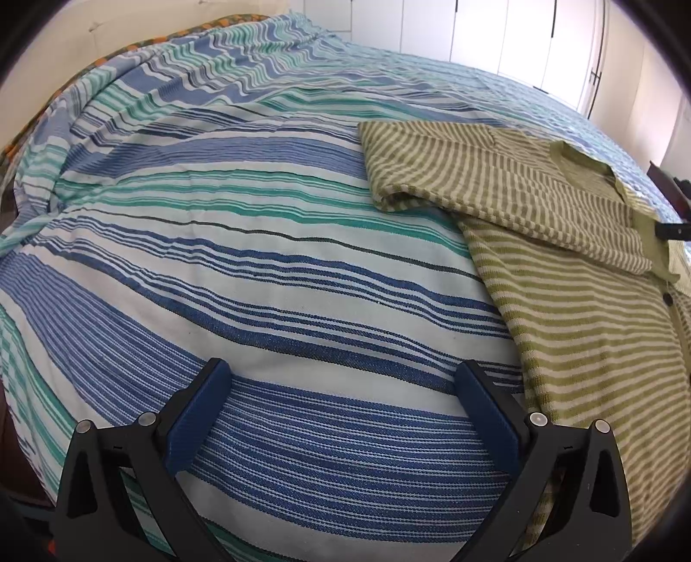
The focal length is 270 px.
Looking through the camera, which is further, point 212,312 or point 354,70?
point 354,70

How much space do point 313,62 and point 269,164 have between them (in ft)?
2.152

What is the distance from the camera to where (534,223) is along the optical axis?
137 millimetres

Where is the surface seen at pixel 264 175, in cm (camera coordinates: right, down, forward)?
(-5.8, -8.2, 18.1)

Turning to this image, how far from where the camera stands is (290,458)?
0.072 metres

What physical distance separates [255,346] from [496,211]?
0.501 ft

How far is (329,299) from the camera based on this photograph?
0.111 metres

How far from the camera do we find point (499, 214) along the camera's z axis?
0.140 metres

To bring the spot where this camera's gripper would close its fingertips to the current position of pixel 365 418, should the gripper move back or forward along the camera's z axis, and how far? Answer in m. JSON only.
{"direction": "back", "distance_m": 0.050}

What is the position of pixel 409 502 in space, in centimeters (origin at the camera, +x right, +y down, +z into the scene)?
(2.1, 6.9, 6.2)

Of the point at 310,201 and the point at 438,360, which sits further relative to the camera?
the point at 310,201

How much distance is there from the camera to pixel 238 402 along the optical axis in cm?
8.4

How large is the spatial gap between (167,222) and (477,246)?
0.196 meters

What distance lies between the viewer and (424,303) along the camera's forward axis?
11.3cm

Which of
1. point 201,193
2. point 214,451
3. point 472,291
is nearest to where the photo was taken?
point 214,451

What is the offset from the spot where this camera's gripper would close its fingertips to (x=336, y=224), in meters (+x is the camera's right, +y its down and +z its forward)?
(-0.003, -0.069, 0.015)

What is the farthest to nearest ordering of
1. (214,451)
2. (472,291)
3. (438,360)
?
(472,291)
(438,360)
(214,451)

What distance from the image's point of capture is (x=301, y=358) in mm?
94

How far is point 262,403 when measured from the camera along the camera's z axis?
0.273ft

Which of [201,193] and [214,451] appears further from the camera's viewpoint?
[201,193]

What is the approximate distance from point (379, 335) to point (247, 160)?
18.5 centimetres

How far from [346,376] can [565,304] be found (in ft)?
0.386

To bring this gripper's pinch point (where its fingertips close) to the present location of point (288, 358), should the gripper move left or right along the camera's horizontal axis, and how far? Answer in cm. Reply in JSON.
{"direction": "left", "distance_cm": 2.0}

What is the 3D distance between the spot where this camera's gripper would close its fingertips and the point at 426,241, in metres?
0.075

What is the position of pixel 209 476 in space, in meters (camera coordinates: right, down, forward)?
(-0.045, 0.064, 0.065)

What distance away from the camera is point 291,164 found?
189 mm

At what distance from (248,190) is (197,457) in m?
0.162
